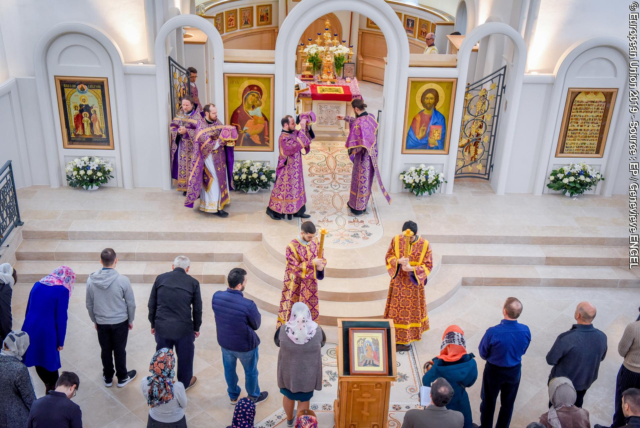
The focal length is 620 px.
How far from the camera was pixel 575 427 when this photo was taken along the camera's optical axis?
5.47 metres

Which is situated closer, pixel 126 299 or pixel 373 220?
pixel 126 299

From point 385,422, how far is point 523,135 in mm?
7285

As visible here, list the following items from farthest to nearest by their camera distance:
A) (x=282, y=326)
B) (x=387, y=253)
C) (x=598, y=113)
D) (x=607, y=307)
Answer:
(x=598, y=113), (x=607, y=307), (x=387, y=253), (x=282, y=326)

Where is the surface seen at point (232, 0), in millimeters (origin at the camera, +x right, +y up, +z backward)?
(-2649, 6485, -18969)

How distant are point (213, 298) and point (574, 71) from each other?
27.4 feet

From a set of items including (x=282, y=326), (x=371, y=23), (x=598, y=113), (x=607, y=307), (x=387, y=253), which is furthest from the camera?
(x=371, y=23)

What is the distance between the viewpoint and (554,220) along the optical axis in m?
11.3

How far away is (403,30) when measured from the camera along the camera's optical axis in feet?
35.6

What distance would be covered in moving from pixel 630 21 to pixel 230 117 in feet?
25.0

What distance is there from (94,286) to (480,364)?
499 centimetres

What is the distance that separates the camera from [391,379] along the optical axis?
6.26m

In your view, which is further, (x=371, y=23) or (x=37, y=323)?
(x=371, y=23)

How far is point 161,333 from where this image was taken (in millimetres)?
6910

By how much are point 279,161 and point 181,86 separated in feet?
11.5

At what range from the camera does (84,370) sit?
789 cm

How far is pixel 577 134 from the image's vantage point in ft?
39.0

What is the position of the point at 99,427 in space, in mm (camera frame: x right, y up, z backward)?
(-2470, -2392, -6996)

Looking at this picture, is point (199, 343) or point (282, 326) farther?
point (199, 343)

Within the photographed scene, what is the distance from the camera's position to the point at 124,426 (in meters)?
7.02

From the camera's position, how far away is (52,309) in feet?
21.8

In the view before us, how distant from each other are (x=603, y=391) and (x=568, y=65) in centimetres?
607

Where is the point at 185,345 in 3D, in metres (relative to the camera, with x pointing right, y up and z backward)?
(-1.53, -1.50, -7.10)
